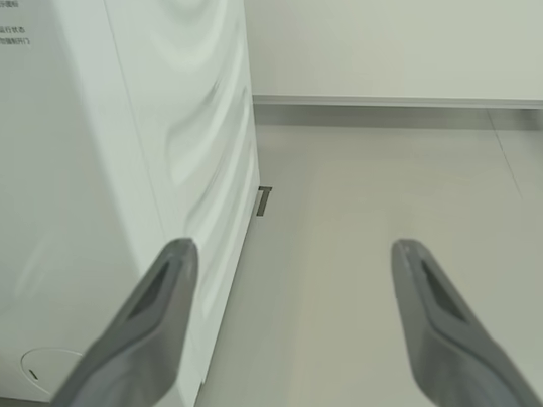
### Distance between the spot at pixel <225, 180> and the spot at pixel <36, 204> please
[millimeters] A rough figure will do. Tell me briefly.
It's about 307 millimeters.

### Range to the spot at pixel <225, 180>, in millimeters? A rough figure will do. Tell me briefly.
About 632 millimeters from the camera.

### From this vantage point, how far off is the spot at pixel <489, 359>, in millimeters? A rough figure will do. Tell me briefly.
It's roughly 77 millimeters from the lens.

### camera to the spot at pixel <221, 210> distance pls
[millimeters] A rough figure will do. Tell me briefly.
The depth is 615 millimeters.

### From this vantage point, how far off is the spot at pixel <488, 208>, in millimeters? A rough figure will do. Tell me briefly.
Close to 799 millimeters.

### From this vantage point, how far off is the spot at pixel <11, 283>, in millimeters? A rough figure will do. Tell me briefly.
It's 398 millimeters away.

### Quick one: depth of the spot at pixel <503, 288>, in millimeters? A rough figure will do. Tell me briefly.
652 millimeters from the camera.

